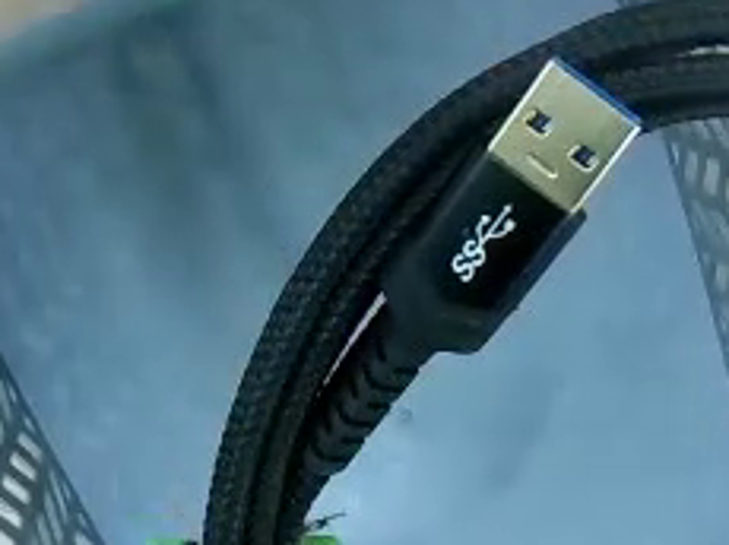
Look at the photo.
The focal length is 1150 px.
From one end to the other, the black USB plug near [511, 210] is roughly 3.4 cm.
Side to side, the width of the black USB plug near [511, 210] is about 1.3 cm.
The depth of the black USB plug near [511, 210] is 11.4 cm.
